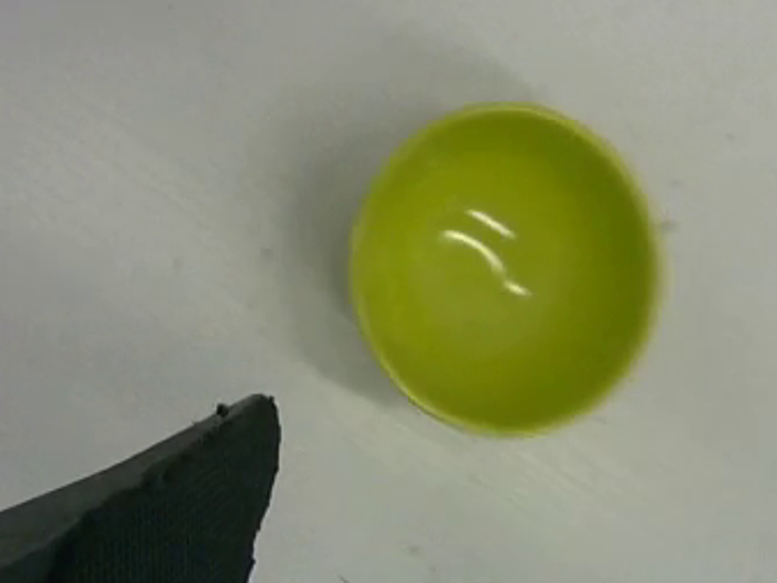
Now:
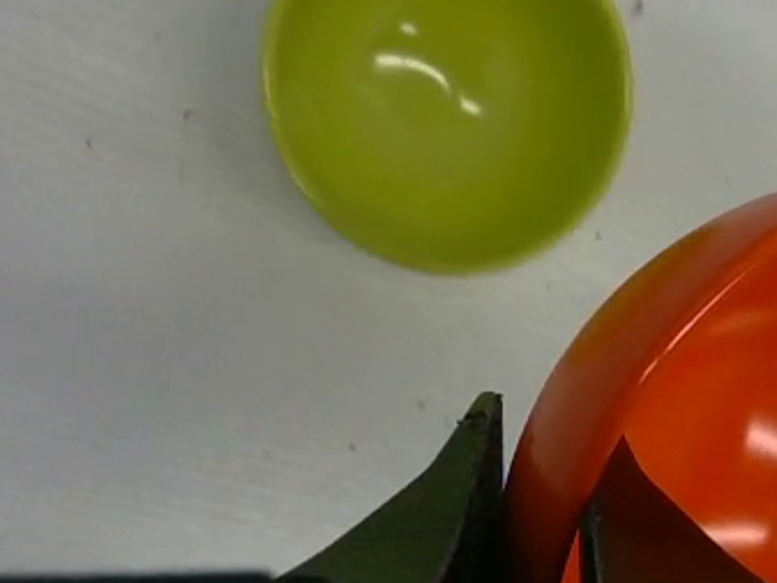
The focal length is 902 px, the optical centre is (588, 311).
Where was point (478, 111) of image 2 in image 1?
[524, 291]
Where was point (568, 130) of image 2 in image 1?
[596, 321]
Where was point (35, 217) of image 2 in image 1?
[117, 316]
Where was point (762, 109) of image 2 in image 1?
[760, 329]
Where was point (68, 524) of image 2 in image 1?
out of view
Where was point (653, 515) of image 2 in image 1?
on the gripper
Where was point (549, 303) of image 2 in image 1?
[548, 471]
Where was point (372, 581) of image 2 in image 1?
on the gripper
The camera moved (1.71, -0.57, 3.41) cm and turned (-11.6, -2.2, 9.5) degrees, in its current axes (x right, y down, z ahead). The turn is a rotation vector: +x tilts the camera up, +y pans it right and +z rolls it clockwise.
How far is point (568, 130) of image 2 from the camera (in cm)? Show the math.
Match in image 1: (596, 321)
Lens distortion: small
Corrected for the turn = (596, 321) rotated by (11.6, 2.2, -9.5) degrees = (617, 133)
Disparity in x = 617 - 568 = 49 px
Pixels from centre = 617 - 588 = 29 px
Depth = (focal length · move right - pixels from centre · move ahead) / disparity = (902 · 1.71 - 29 · 3.41) / 49 = (1542.42 - 98.89) / 49 = 1443.53 / 49 = 29.5 cm
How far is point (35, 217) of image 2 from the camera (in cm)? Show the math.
Match in image 1: (117, 316)
Lens distortion: small
Corrected for the turn = (117, 316) rotated by (11.6, 2.2, -9.5) degrees = (148, 209)
Disparity in x = 148 - 35 = 113 px
Pixels from centre = 148 - 588 = -440 px
Depth = (focal length · move right - pixels from centre · move ahead) / disparity = (902 · 1.71 - (-440) · 3.41) / 113 = (1542.42 - (-1500.4)) / 113 = 3042.82 / 113 = 26.9 cm
